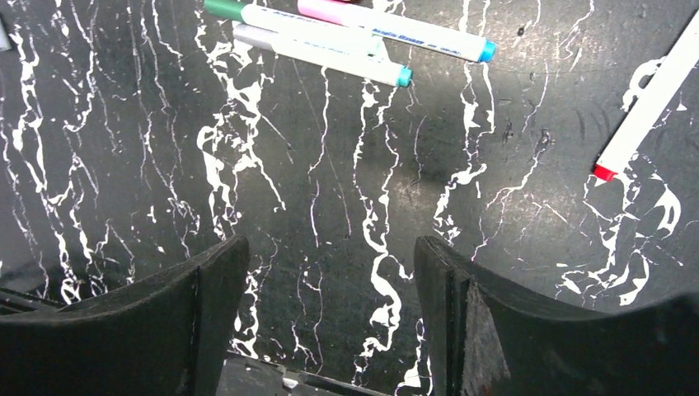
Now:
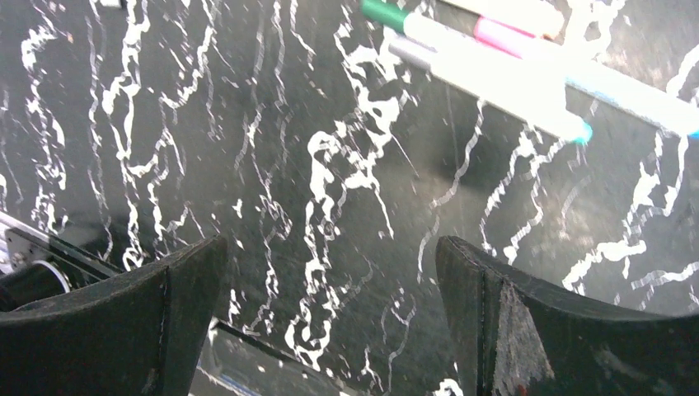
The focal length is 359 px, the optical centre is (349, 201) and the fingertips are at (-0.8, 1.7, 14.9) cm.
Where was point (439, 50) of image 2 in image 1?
[278, 31]
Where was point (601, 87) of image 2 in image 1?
[405, 33]
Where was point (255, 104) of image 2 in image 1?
[144, 113]
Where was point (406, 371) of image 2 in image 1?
[331, 338]
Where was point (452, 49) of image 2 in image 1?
[287, 27]
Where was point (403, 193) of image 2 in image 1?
[283, 165]
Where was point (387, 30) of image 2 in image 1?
[235, 23]
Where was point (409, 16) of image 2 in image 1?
[245, 7]
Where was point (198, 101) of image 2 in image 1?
[95, 121]
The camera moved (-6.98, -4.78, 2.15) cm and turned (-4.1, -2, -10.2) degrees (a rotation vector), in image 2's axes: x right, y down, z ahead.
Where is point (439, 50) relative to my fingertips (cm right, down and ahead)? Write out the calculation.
Match in image 1: (278, 31)
Lens distortion: small
With the camera's turn undone = (278, 31) rotated by (4.1, 2, 10.2) degrees = (323, -10)
Parallax in x = 323 - 439 = -116 px
Pixels from centre = 323 - 349 = -26 px
Depth = (focal length * move right - pixels from centre * move ahead) / parallax = (359 * (-6.98) - (-26) * 2.15) / (-116) = (-2505.82 - (-55.9)) / (-116) = -2449.92 / (-116) = 21.1 cm
Right of the camera = (x - centre x) * depth / focal length = (439 - 349) * 21.1 / 359 = 5.3 cm
Down from the camera = (y - centre y) * depth / focal length = (50 - 201) * 21.1 / 359 = -8.9 cm
From the fingertips = (right, down, depth) - fingertips = (5.3, -8.9, 21.1) - (-0.8, 1.7, 14.9) = (6.1, -10.6, 6.2) cm
Is that point where the fingertips would close? no
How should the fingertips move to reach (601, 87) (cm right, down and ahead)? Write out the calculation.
Match in image 1: (405, 33)
Lens distortion: small
With the camera's turn undone = (405, 33) rotated by (4.1, 2, 10.2) degrees = (453, 14)
Parallax in x = 453 - 601 = -148 px
Pixels from centre = 453 - 349 = 104 px
Depth = (focal length * move right - pixels from centre * move ahead) / parallax = (359 * (-6.98) - 104 * 2.15) / (-148) = (-2505.82 - 223.6) / (-148) = -2729.42 / (-148) = 18.4 cm
Right of the camera ~ 13.1 cm
Down from the camera ~ -6.0 cm
From the fingertips = (right, down, depth) - fingertips = (13.1, -6.0, 18.4) - (-0.8, 1.7, 14.9) = (13.9, -7.7, 3.5) cm
Is that point where the fingertips would close? no
